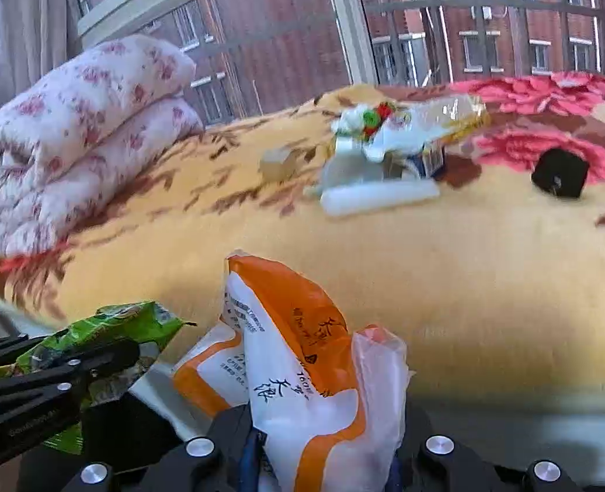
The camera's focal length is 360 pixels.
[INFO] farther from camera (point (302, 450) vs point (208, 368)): point (208, 368)
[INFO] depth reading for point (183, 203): 512 millimetres
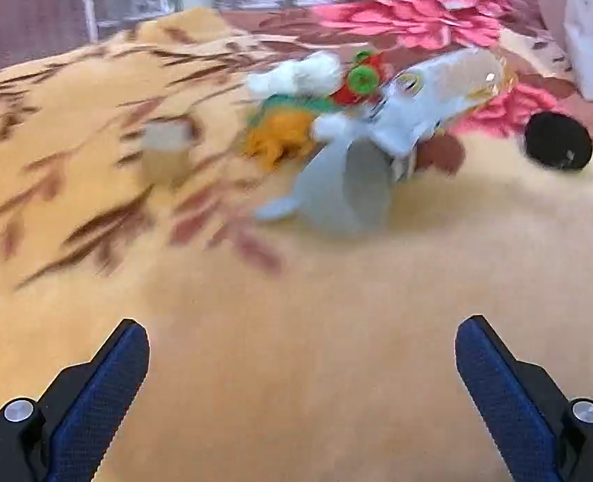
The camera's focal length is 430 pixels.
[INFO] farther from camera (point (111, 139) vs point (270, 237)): point (111, 139)
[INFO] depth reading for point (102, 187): 299 millimetres
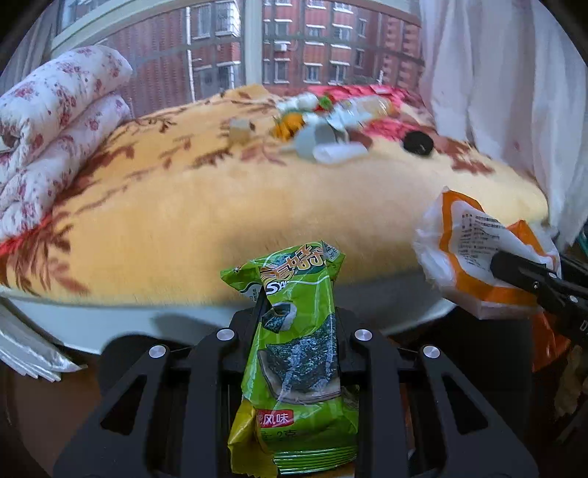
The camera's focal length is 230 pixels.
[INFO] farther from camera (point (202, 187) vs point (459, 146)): point (459, 146)
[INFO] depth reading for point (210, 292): 181 millimetres
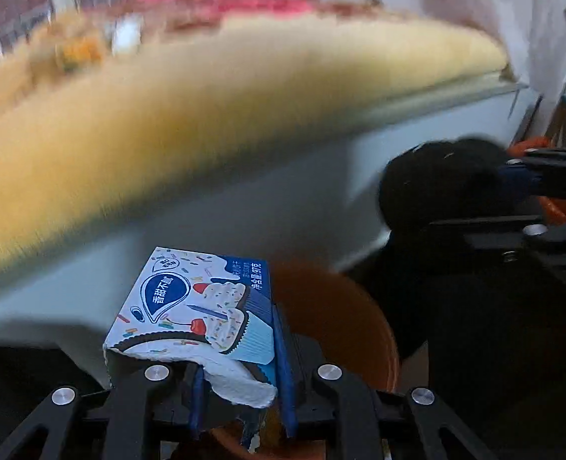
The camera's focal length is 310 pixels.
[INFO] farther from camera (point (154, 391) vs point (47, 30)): point (47, 30)
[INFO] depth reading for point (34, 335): 239 millimetres
